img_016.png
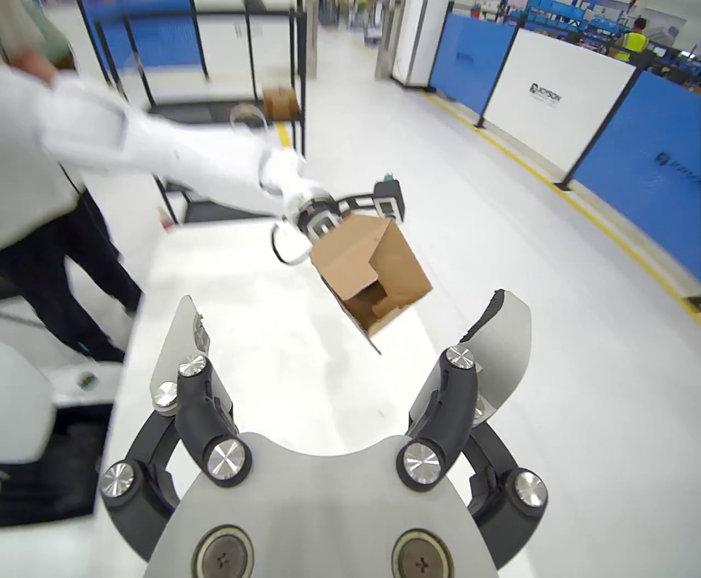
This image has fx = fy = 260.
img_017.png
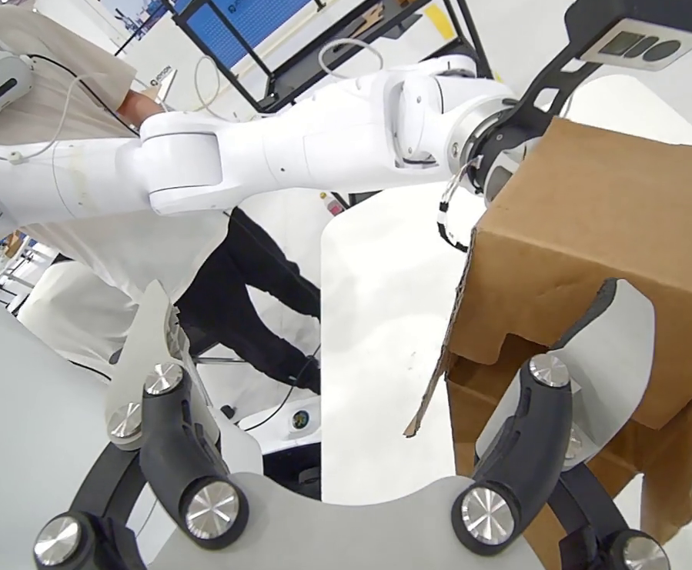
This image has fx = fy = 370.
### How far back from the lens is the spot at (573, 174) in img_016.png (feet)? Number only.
7.5

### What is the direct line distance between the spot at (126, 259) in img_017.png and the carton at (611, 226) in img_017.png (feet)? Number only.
2.6

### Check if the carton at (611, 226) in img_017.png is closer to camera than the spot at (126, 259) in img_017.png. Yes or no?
yes

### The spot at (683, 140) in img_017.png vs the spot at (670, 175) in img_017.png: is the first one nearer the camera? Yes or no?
no

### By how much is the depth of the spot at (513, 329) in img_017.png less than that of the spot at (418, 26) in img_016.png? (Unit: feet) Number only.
9.9

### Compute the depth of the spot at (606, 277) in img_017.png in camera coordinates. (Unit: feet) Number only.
0.4

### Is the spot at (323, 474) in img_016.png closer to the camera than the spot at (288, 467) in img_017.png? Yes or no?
yes

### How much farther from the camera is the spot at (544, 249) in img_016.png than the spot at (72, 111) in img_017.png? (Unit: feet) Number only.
3.7

